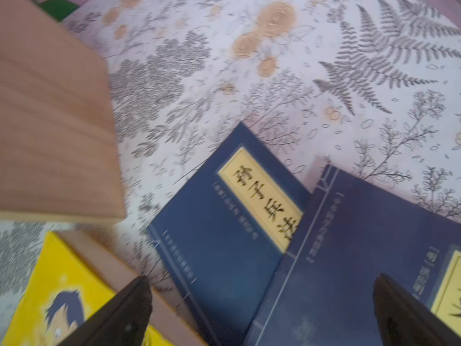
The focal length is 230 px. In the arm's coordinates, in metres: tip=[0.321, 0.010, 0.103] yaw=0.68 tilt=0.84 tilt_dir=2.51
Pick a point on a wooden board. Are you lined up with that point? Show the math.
Wooden board: at (29, 163)
Spot straight below the gripper: (287, 270)
Error right in the picture ≈ -0.170 m
Error up in the picture ≈ 0.067 m
Picture right, in the arm's axes = (cos(yaw), sin(yaw)) = (cos(0.68), sin(0.68)) = (0.778, 0.629)
Picture up, in the arm's axes = (-sin(yaw), cos(yaw)) = (-0.629, 0.778)
Move = error right · picture right + error up · picture up = -0.170 · (0.778, 0.629) + 0.067 · (-0.629, 0.778) = (-0.174, -0.055) m
Goal = tip + move = (0.321, 0.010) + (-0.174, -0.055) = (0.147, -0.045) m
Distance to move = √((-0.174)² + (-0.055)²) = 0.182 m
Lined up (within 0.02 m)? 0.182 ≥ 0.02, so no
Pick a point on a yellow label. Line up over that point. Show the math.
Yellow label: at (273, 209)
Spot straight below the gripper: (287, 270)
Error right in the picture ≈ -0.010 m
Error up in the picture ≈ 0.040 m
Picture right, in the arm's axes = (cos(yaw), sin(yaw)) = (cos(0.68), sin(0.68)) = (0.778, 0.629)
Picture up, in the arm's axes = (-sin(yaw), cos(yaw)) = (-0.629, 0.778)
Move = error right · picture right + error up · picture up = -0.010 · (0.778, 0.629) + 0.040 · (-0.629, 0.778) = (-0.033, 0.025) m
Goal = tip + move = (0.321, 0.010) + (-0.033, 0.025) = (0.288, 0.035) m
Distance to move = √((-0.033)² + 0.025²) = 0.041 m
Lined up to begin with (within 0.02 m)? 0.041 ≥ 0.02, so no
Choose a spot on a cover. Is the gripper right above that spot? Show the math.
Cover: at (222, 230)
Spot straight below the gripper: (287, 270)
Error right in the picture ≈ -0.054 m
Error up in the picture ≈ 0.026 m
Picture right, in the arm's axes = (cos(yaw), sin(yaw)) = (cos(0.68), sin(0.68)) = (0.778, 0.629)
Picture up, in the arm's axes = (-sin(yaw), cos(yaw)) = (-0.629, 0.778)
Move = error right · picture right + error up · picture up = -0.054 · (0.778, 0.629) + 0.026 · (-0.629, 0.778) = (-0.058, -0.014) m
Goal = tip + move = (0.321, 0.010) + (-0.058, -0.014) = (0.263, -0.004) m
Distance to move = √((-0.058)² + (-0.014)²) = 0.060 m
Lined up (within 0.02 m)? 0.060 ≥ 0.02, so no
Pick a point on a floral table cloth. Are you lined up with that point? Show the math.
Floral table cloth: at (312, 50)
Spot straight below the gripper: (287, 270)
Error right in the picture ≈ 0.030 m
Error up in the picture ≈ 0.185 m
Picture right, in the arm's axes = (cos(yaw), sin(yaw)) = (cos(0.68), sin(0.68)) = (0.778, 0.629)
Picture up, in the arm's axes = (-sin(yaw), cos(yaw)) = (-0.629, 0.778)
Move = error right · picture right + error up · picture up = 0.030 · (0.778, 0.629) + 0.185 · (-0.629, 0.778) = (-0.093, 0.163) m
Goal = tip + move = (0.321, 0.010) + (-0.093, 0.163) = (0.228, 0.173) m
Distance to move = √((-0.093)² + 0.163²) = 0.188 m
Lined up (within 0.02 m)? 0.188 ≥ 0.02, so no
